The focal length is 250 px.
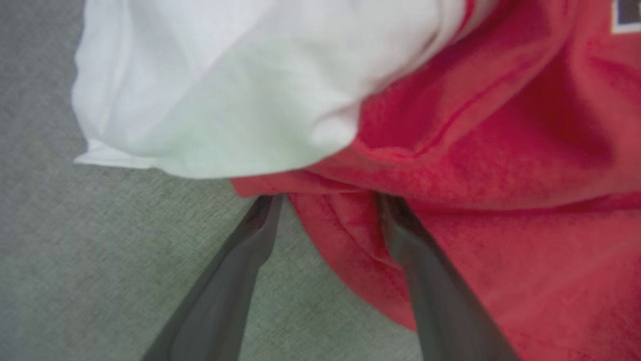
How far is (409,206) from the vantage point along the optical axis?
0.088m

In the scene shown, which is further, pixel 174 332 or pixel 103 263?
pixel 103 263

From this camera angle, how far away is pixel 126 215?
0.087m

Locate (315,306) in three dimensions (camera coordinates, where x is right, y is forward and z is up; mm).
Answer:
(-2, 98, -54)

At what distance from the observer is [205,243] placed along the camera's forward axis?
0.295 ft

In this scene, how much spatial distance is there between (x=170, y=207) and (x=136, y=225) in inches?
0.60

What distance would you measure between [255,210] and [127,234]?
5.0cm

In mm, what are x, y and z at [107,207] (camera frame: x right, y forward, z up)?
(-78, 86, -13)

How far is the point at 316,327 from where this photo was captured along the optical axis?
10.0cm

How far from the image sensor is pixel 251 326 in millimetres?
98

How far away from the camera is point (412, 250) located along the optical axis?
0.073 m

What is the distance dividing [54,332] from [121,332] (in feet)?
0.104

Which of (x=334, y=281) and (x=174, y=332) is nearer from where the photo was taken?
(x=174, y=332)

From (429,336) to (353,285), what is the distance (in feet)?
0.127

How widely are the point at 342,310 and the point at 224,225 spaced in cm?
5.8

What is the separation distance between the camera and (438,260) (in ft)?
0.218

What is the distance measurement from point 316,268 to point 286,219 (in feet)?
0.075

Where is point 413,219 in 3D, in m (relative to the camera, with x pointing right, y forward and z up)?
(0.031, 0.082, -0.016)

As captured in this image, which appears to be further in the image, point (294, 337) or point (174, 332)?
point (294, 337)

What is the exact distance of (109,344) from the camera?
3.83 inches

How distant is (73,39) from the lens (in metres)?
0.076
